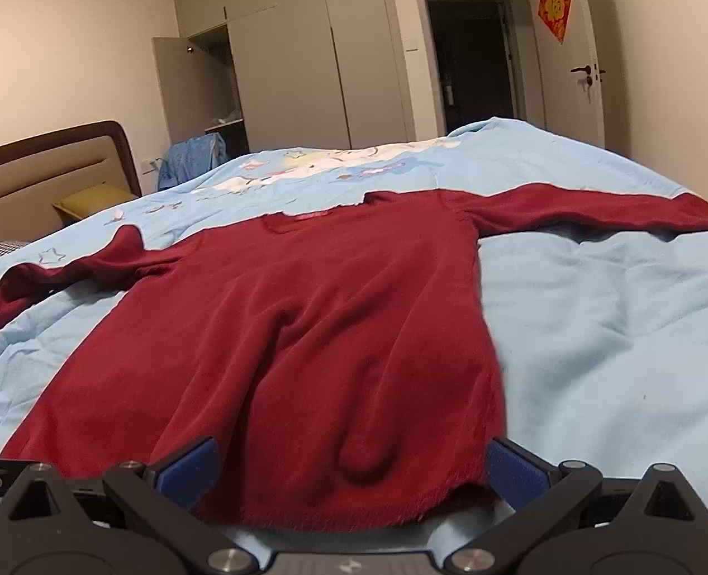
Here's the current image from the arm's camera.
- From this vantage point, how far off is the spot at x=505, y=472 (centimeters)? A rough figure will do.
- Around 11 cm
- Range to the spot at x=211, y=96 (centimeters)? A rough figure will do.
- Around 341 cm
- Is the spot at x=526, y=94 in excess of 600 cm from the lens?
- No
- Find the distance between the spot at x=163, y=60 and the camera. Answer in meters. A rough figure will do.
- Around 2.79 m
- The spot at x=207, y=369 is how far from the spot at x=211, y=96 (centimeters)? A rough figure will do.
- Around 386 cm
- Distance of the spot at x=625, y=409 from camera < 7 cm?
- No
